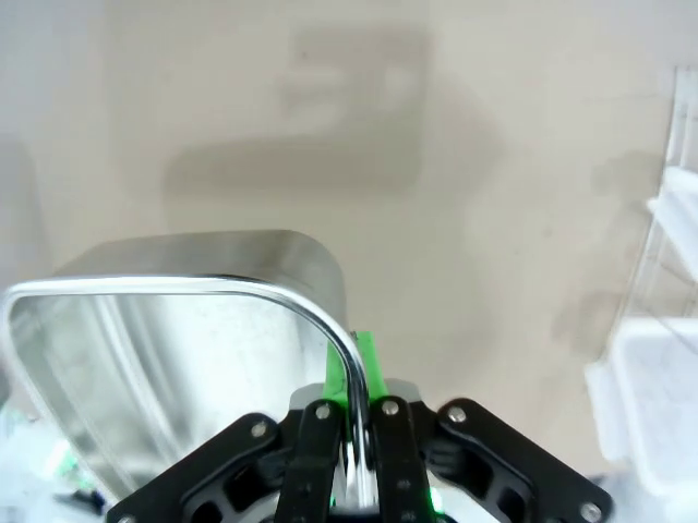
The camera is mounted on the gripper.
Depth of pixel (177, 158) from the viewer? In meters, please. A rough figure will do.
0.24 m
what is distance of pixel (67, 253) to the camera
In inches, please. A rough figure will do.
11 in
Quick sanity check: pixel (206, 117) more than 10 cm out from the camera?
Yes
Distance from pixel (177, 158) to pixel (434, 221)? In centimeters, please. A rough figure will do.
17 cm
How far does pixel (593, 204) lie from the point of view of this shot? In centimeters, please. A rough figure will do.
24 cm
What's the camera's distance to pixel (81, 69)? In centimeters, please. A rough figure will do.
21 cm
